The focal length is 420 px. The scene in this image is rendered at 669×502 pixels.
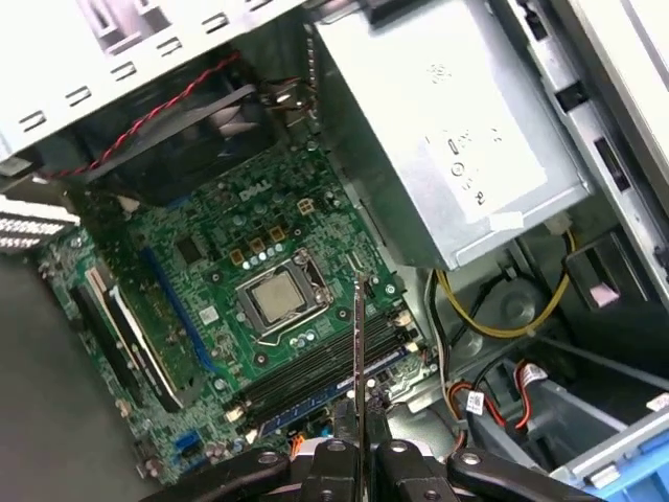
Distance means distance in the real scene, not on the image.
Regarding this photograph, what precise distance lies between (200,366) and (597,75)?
1.020 feet

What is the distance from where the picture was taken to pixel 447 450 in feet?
1.150

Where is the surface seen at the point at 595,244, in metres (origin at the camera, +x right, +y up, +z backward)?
(0.125, 0.006, -0.197)

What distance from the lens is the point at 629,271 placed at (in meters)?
0.196

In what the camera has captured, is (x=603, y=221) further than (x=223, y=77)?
Yes

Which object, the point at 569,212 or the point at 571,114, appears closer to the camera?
the point at 571,114

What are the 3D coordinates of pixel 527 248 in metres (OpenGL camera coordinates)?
(0.159, 0.007, -0.337)

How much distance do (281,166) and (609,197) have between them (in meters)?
0.222

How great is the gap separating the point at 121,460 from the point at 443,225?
0.291 metres

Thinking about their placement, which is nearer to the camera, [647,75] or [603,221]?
[647,75]

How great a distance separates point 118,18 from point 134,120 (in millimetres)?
159

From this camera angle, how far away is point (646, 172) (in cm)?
18.1

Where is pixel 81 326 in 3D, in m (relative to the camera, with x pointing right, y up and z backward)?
(-0.200, -0.056, -0.326)

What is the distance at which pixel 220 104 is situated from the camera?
190mm

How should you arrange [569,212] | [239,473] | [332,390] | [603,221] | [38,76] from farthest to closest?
[332,390] → [569,212] → [603,221] → [38,76] → [239,473]

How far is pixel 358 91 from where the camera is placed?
0.635 ft

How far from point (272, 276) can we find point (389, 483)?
0.780 feet

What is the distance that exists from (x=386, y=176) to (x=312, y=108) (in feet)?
0.411

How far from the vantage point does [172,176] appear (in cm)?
24.3

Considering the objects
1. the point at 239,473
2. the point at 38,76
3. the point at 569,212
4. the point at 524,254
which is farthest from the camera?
the point at 524,254

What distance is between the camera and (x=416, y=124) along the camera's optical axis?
19.4 centimetres

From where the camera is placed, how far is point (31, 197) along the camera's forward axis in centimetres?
24.6

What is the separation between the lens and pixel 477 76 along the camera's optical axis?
0.639 feet
